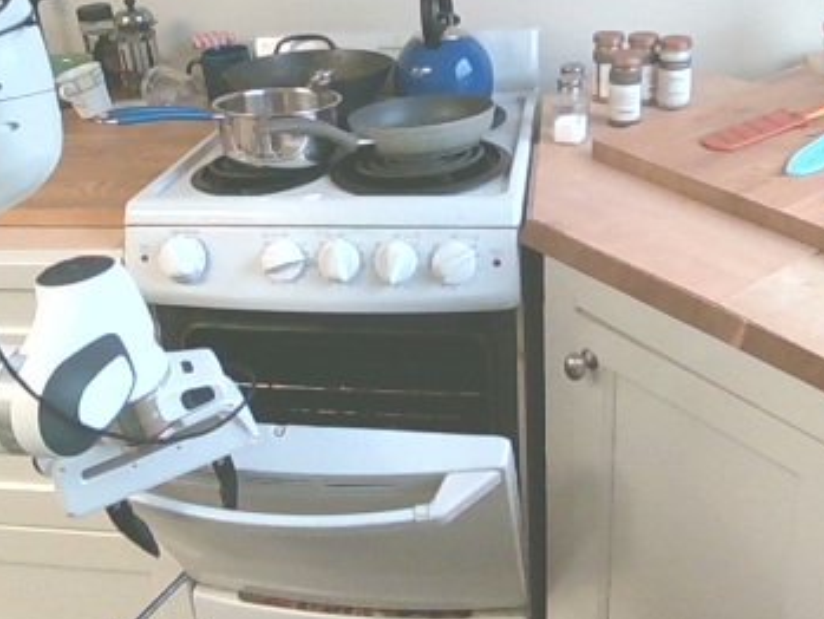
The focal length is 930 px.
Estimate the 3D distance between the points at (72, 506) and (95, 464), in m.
0.049
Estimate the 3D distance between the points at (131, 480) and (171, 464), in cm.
4.0
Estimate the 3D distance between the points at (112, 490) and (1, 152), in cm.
38.6
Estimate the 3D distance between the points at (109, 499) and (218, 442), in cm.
11.6
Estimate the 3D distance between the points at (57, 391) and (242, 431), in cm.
23.8
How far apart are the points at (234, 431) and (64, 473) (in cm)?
16.3
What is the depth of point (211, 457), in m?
0.932
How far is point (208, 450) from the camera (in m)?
0.928
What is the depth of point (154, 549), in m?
0.959
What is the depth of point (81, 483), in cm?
89.0
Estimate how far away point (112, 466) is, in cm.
89.8
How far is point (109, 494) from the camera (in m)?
0.906
